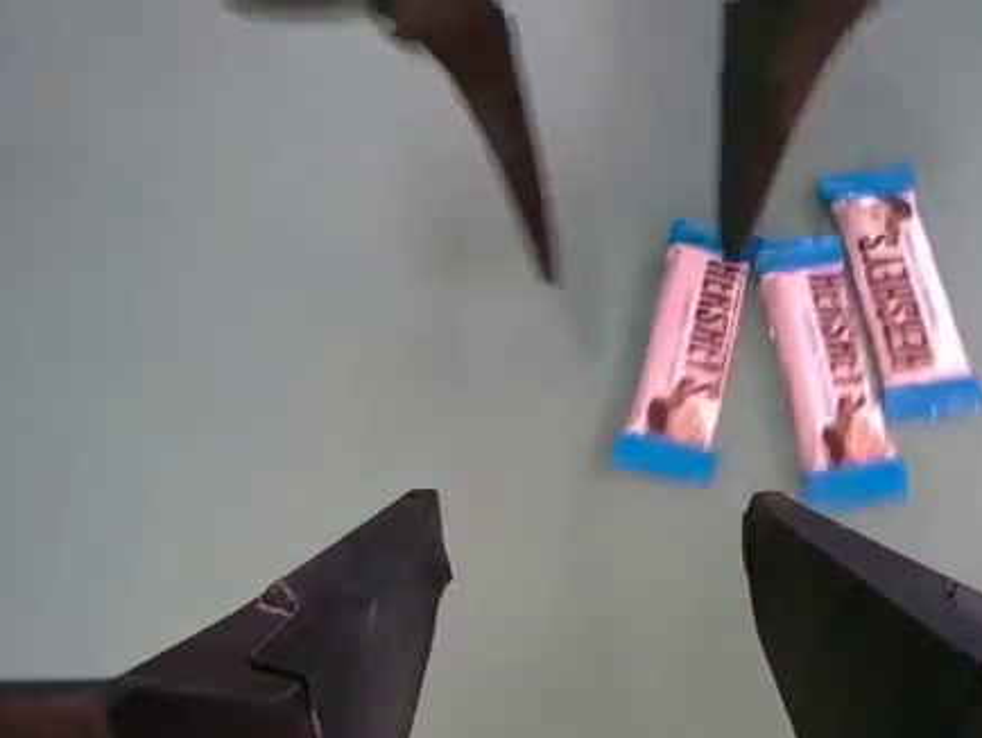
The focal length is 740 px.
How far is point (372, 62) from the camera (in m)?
0.309
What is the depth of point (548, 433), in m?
0.261
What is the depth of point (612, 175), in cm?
28.9
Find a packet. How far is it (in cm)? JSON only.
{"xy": [931, 383], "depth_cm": 25.7}
